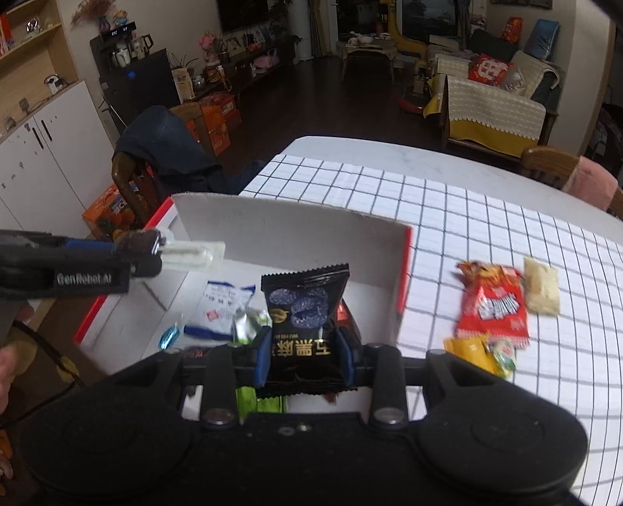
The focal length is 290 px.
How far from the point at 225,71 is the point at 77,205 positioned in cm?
198.1

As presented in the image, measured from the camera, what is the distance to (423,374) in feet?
0.28

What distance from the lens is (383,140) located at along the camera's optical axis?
1916mm

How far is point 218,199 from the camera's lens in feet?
1.03

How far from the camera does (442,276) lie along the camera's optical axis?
348mm

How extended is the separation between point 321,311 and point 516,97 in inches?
80.15

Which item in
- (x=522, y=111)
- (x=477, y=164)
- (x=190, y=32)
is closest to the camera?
(x=477, y=164)

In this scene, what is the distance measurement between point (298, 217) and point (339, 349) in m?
0.20

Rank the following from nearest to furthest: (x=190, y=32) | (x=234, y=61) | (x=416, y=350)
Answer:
(x=416, y=350), (x=190, y=32), (x=234, y=61)

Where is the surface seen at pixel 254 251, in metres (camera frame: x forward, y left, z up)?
(0.365, 0.065, 0.018)

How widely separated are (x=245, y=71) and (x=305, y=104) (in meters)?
0.93

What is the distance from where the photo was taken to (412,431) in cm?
5.2

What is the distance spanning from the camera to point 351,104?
2.37m

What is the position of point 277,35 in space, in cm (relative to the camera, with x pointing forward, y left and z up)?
(321.0, 41.5, 333.3)

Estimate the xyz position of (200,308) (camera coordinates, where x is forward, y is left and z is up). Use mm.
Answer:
(328, 125, -50)

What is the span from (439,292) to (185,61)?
3.04 m

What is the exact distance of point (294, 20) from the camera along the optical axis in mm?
3222

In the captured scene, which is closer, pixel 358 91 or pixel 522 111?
pixel 522 111

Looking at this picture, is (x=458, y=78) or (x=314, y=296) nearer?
(x=314, y=296)

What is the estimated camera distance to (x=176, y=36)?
74.69 inches

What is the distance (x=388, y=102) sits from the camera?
2.38 m

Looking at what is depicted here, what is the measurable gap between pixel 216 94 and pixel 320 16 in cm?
279.0
